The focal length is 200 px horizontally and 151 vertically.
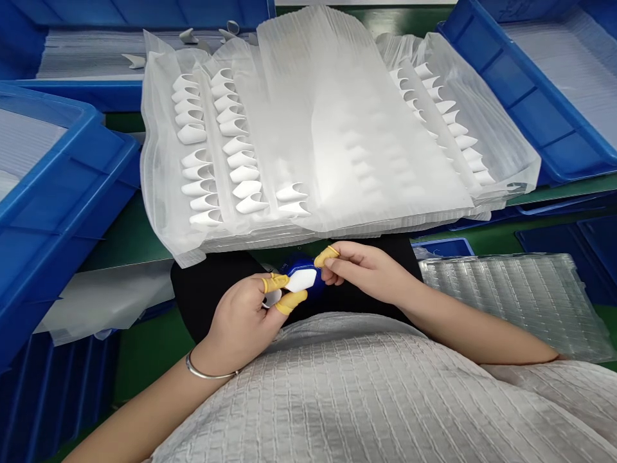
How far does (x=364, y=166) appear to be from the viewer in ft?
0.886

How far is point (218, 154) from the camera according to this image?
0.859 ft

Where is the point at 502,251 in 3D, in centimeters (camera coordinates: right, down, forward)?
(126.1, 17.0, 127.4)

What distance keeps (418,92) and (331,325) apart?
1.664 ft

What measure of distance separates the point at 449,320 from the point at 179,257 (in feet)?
1.098

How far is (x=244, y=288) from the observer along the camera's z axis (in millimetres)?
194

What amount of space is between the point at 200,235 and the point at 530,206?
0.894 m

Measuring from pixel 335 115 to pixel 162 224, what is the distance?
30.0 centimetres

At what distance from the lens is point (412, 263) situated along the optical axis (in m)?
0.504

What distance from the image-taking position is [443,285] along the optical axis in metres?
0.538

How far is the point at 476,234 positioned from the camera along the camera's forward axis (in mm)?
1293

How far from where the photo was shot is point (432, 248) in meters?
1.001

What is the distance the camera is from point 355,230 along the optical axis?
0.286 m

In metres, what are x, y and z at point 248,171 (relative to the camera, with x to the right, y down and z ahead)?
(-0.079, -0.105, 0.266)

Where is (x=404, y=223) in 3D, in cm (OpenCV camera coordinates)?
(14.2, -1.6, 29.3)

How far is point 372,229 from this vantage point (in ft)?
0.949
